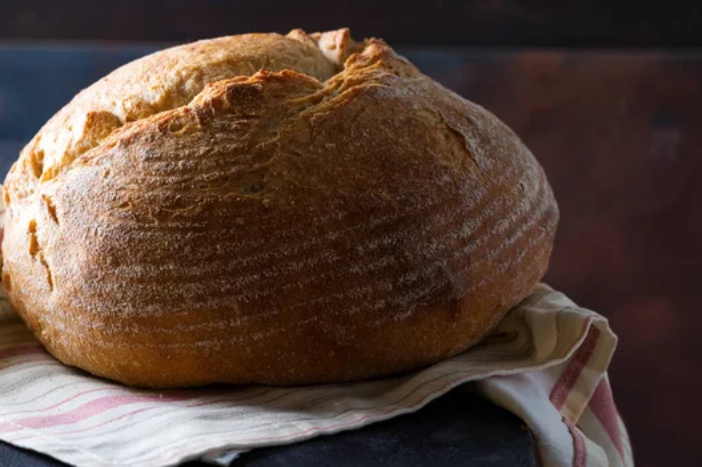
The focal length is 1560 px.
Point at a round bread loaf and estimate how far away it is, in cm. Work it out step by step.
Location: (272, 217)
Endpoints: (4, 229), (556, 205)
Apparent size = √((556 - 4)² + (229 - 205)²) = 553 px
Real size ≈ 22.0 cm
Distance = focal length · real size / apparent size = 1560 · 22.0 / 553 = 62.1 cm
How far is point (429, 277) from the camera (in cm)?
61.9
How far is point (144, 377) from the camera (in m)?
0.63
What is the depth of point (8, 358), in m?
0.67
